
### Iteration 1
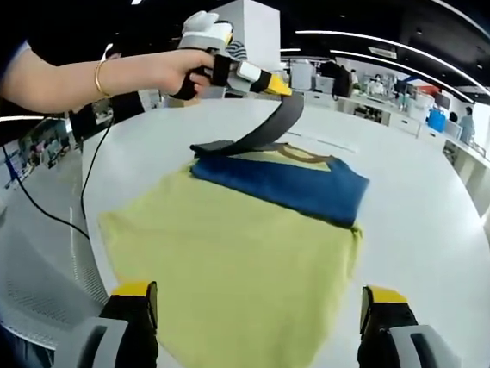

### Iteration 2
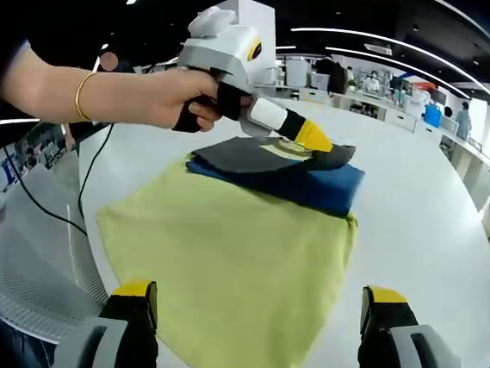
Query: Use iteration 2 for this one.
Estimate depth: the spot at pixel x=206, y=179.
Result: Approx. 0.320 meters
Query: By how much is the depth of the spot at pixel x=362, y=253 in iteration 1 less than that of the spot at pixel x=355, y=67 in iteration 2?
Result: 3.760 meters
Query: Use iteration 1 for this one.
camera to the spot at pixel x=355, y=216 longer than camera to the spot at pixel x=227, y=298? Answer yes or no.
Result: Yes
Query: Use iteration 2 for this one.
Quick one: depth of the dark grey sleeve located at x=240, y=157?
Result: Approx. 0.370 meters
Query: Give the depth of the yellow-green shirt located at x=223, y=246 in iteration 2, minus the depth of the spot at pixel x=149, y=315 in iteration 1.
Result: 0.138 meters
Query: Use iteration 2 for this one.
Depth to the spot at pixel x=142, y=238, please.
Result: Approx. 0.213 meters
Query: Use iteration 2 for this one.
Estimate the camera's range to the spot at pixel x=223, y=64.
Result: Approx. 0.137 meters
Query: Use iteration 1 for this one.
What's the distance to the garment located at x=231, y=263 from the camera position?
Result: Approx. 0.186 meters
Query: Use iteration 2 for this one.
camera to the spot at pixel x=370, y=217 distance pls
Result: Approx. 0.213 meters
